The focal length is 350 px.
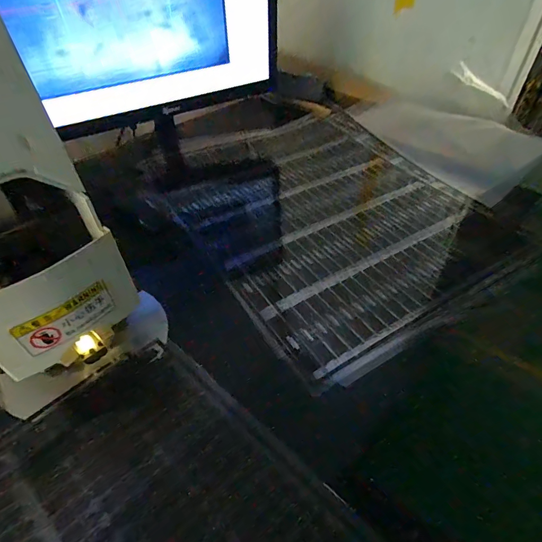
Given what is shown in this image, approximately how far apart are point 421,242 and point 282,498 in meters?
0.383

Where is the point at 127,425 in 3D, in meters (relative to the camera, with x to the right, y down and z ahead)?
(-0.134, 0.145, 0.329)

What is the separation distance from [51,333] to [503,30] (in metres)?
1.020

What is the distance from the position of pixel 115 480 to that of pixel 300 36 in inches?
49.01

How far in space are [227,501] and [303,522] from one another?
2.49 inches

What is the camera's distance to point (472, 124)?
26.61 inches

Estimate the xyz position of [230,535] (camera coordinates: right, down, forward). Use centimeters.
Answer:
(-3.1, 20.6, 26.5)

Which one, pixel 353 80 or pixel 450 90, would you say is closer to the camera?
pixel 450 90

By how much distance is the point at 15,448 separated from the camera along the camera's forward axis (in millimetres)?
314

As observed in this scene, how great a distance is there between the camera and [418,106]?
75.0 centimetres

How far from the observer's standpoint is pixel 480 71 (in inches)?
34.28

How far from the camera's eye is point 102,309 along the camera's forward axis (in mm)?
326

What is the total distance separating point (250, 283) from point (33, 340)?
9.28 inches

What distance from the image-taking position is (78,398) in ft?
1.147

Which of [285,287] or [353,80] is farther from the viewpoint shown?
[353,80]

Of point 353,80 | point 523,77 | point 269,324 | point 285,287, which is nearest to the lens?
point 269,324

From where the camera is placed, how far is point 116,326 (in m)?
0.398

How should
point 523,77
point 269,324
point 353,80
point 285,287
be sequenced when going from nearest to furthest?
point 269,324 < point 285,287 < point 523,77 < point 353,80

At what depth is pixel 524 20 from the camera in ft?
2.423

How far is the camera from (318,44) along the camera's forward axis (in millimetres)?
1106

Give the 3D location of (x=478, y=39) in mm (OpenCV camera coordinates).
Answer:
(490, -542, 847)

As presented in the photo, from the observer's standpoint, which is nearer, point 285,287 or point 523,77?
point 285,287

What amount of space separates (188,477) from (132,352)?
5.81 inches
